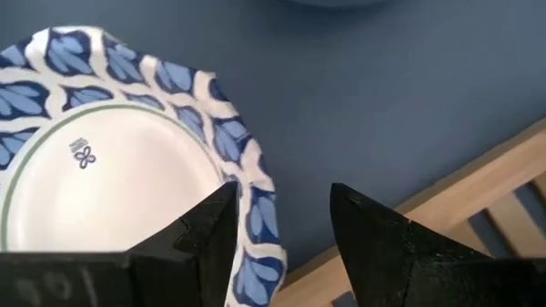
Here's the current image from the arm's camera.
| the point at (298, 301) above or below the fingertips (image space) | below |
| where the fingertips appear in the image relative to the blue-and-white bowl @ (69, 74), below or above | below |
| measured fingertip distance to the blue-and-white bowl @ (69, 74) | 10.9 cm |
